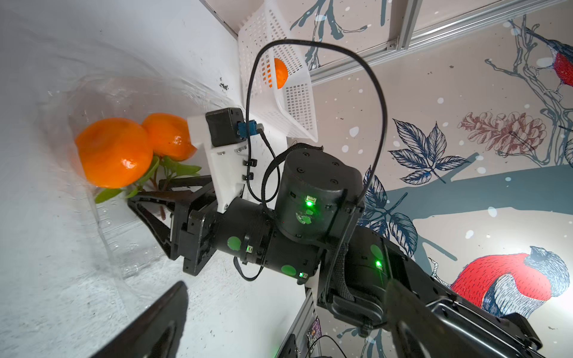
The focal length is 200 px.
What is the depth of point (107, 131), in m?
0.17
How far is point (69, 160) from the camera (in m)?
0.18
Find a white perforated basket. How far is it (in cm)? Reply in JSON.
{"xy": [267, 106], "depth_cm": 43.5}
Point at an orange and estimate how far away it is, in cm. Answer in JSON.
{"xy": [114, 146], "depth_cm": 16.4}
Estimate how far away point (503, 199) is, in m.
0.52
